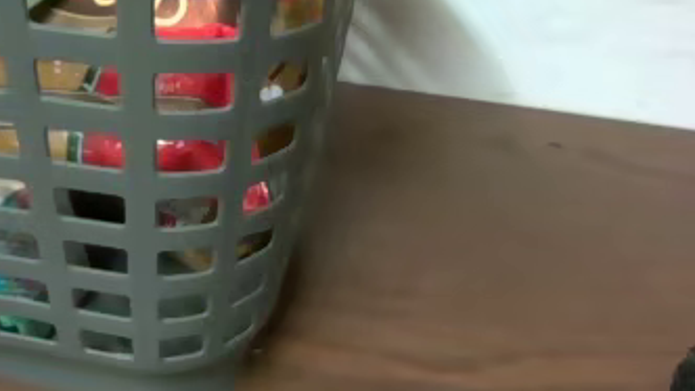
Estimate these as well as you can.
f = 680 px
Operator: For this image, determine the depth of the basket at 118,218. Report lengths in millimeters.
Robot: 228
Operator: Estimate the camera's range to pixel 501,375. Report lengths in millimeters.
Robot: 345
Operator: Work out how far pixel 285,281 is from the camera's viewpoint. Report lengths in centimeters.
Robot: 38.5
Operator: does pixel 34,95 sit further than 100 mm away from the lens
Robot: Yes.
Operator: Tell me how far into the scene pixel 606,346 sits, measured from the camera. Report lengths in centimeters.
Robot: 37.2
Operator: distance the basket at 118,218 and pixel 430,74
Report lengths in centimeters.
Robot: 44.6
